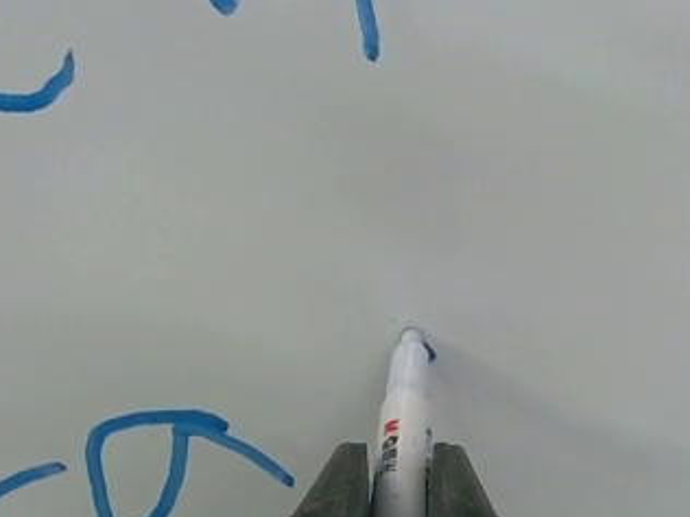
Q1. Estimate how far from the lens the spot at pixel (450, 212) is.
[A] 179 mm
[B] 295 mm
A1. A

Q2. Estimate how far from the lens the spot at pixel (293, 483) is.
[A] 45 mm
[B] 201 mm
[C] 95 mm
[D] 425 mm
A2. B

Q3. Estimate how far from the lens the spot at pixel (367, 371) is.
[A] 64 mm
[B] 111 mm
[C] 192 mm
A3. C

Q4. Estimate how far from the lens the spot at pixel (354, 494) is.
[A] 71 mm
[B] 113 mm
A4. B

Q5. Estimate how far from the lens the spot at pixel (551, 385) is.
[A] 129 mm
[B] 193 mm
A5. B

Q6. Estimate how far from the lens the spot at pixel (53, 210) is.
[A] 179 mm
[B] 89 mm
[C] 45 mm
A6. A

